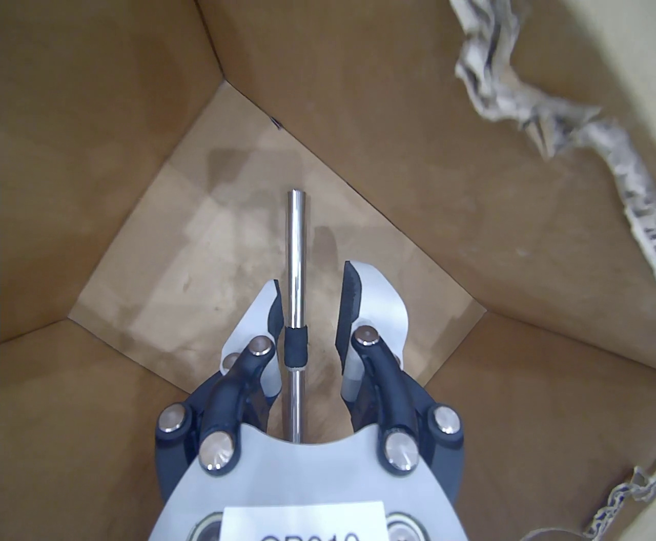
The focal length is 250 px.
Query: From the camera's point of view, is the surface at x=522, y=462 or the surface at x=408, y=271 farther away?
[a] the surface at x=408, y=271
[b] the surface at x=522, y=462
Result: a
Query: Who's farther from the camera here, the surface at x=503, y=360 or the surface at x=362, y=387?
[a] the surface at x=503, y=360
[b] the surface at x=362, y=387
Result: a
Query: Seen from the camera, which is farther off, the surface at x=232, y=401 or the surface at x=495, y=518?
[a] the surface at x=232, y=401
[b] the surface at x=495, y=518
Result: b
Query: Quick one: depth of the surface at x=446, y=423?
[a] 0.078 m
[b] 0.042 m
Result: a
